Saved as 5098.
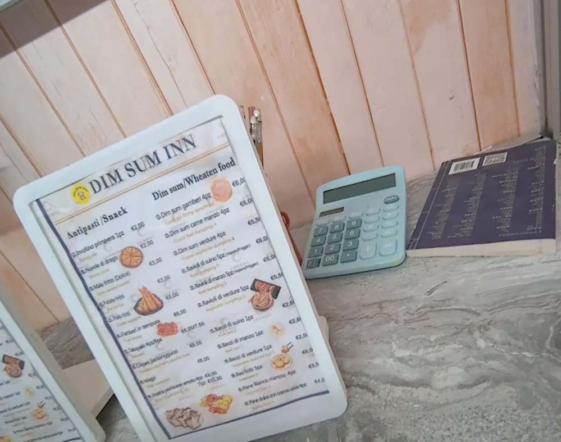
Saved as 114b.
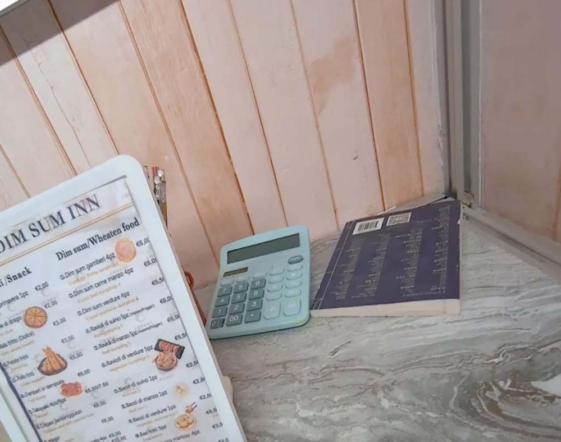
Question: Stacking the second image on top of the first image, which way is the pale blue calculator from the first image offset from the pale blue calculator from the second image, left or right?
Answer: right

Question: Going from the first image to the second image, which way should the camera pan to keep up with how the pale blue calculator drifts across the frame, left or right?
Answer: left

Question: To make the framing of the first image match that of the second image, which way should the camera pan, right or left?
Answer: right

